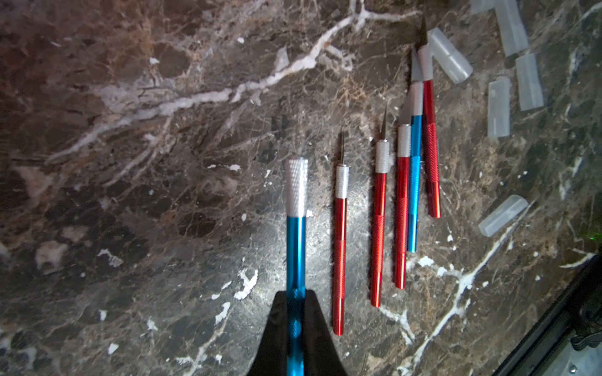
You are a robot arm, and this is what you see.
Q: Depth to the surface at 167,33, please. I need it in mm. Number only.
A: 110
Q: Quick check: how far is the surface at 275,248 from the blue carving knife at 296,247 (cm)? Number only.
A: 6.1
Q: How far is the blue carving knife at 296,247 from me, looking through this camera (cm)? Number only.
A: 8.2
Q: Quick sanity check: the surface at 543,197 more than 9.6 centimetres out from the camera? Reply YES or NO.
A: YES
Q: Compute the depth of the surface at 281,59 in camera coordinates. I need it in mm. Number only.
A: 126
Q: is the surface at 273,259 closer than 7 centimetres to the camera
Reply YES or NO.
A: NO
